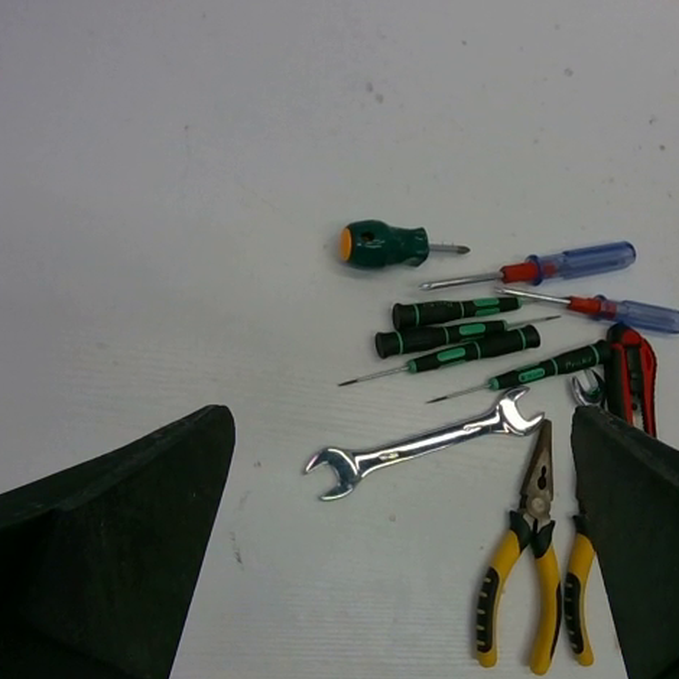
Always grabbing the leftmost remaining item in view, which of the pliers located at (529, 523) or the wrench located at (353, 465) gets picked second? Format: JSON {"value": "the pliers"}
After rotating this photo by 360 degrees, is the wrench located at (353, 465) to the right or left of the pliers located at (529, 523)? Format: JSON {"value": "left"}
